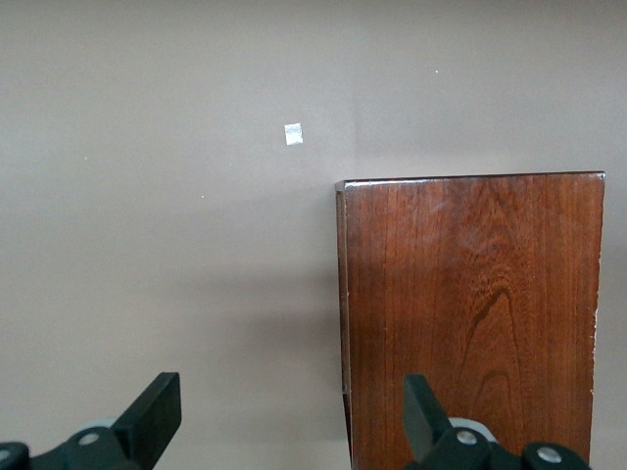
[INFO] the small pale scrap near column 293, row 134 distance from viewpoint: 22.4 inches.
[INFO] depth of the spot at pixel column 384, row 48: 21.8 inches.
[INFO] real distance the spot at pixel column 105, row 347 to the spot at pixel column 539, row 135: 29.7 inches.
